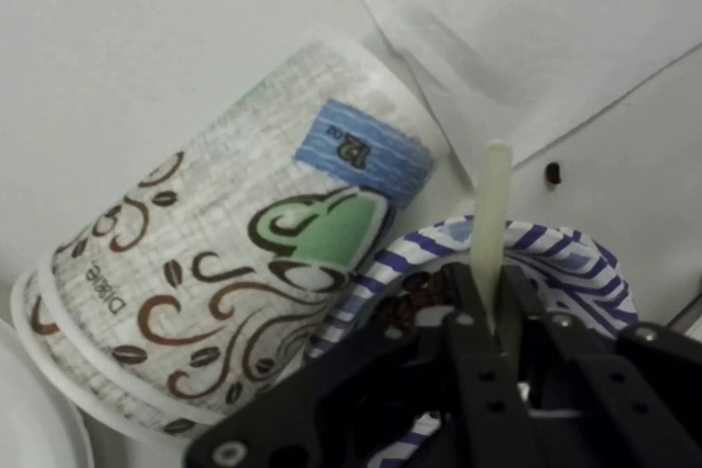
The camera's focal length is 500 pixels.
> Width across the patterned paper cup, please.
6.7 centimeters
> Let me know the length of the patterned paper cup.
Around 11.5 centimeters, longest side.
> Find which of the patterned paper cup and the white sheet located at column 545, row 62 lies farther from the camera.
The white sheet is the farther one.
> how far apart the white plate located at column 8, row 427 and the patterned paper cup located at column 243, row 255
17.2 centimeters
